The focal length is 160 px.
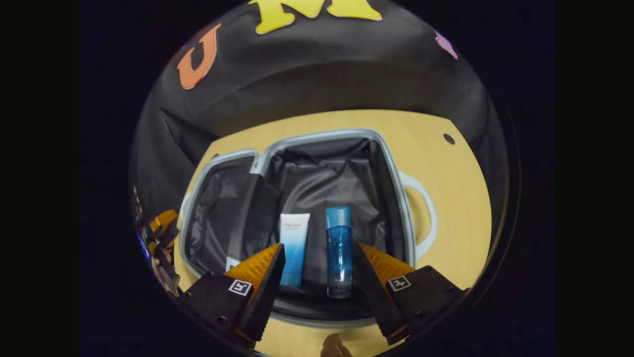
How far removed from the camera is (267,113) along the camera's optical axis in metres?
0.517

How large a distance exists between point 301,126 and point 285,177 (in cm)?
25.1

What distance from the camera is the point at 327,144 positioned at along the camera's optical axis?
31.3cm

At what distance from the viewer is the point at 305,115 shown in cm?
51.9

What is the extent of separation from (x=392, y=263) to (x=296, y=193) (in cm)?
25.2

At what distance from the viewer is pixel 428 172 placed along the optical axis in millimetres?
309

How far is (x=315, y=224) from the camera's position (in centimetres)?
28.9

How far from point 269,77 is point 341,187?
450 millimetres

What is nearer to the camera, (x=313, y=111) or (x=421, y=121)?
(x=421, y=121)

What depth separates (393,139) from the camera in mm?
379

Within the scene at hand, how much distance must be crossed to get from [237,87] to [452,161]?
70.1cm

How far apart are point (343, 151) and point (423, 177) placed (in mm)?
195

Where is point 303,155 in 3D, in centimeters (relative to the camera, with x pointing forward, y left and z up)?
(34.1, 2.1, 9.2)

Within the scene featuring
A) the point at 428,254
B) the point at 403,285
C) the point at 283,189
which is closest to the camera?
the point at 403,285

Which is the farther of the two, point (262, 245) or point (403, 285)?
point (262, 245)

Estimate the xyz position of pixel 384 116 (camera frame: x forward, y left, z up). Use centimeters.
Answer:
(43.8, -22.6, 28.4)

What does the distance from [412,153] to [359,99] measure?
31.5cm

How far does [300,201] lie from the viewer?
12.43 inches

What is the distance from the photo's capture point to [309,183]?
0.326 meters

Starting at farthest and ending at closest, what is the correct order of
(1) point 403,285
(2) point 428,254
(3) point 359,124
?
(3) point 359,124
(2) point 428,254
(1) point 403,285

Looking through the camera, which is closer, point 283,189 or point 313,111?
point 283,189

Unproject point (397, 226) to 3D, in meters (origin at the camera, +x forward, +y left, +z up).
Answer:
(0.203, -0.118, -0.052)

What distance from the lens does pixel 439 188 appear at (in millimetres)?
284
